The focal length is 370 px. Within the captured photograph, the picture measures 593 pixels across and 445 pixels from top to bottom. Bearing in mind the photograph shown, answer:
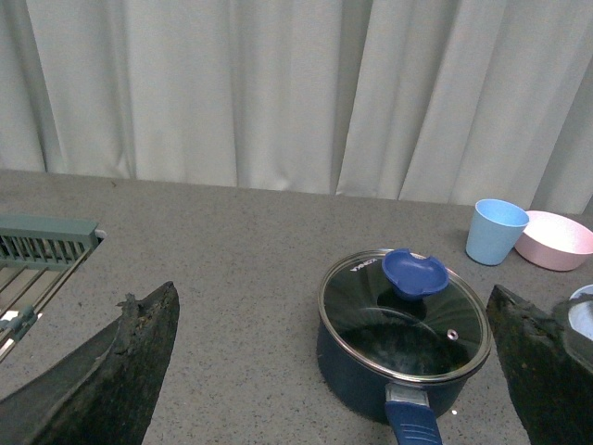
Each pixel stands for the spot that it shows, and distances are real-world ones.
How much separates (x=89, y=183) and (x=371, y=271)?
59.8cm

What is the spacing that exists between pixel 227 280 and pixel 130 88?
399 mm

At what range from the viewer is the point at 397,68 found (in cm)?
59.8

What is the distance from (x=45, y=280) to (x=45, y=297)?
63 millimetres

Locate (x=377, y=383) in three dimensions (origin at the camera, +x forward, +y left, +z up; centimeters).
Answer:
(31.6, -7.0, -13.3)

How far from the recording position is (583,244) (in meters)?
0.586

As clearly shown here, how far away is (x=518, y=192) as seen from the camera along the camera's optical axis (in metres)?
0.722

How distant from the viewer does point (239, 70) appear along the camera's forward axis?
2.057ft

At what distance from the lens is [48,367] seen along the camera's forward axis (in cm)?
38.5

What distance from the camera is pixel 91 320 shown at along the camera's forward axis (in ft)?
1.448

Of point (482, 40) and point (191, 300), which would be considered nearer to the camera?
point (191, 300)

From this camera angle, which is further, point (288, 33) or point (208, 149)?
point (208, 149)

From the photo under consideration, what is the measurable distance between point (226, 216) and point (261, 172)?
0.132 m

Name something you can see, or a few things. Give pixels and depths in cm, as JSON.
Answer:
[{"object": "lidded pot", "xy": [347, 372], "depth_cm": 33.3}]

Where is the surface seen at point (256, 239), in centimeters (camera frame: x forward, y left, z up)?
(59.5, 6.4, -1.8)

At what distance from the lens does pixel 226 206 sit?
67.6 centimetres

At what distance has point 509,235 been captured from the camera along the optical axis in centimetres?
53.2
